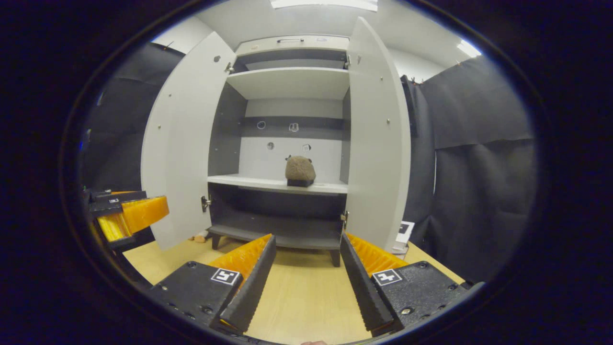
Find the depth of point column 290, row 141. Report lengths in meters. 0.682 meters
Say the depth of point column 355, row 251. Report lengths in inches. 4.2 inches
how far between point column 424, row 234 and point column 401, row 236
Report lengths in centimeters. 74.5 centimeters
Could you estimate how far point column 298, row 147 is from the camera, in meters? 0.682 meters
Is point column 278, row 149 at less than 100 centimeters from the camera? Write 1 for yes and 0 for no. 1
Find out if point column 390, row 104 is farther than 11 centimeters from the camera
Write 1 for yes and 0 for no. 1
